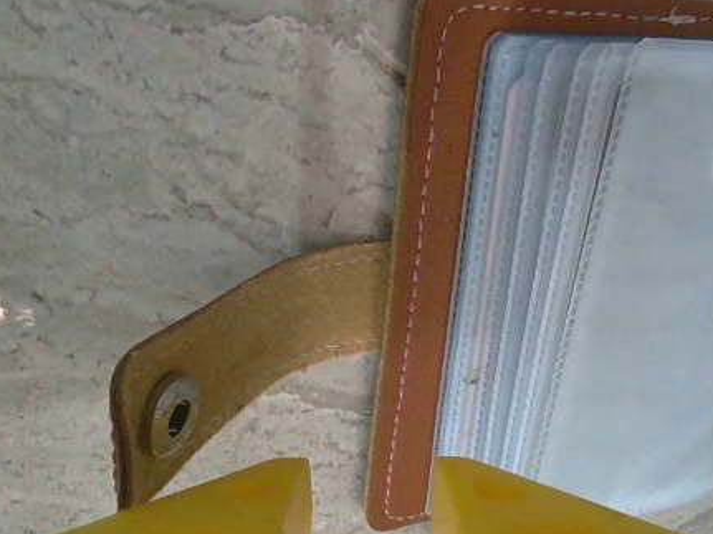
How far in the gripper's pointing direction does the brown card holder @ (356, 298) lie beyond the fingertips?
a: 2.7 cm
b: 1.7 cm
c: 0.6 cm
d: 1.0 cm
a

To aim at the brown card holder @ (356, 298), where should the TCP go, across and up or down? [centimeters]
left 0.3 cm, up 1.7 cm

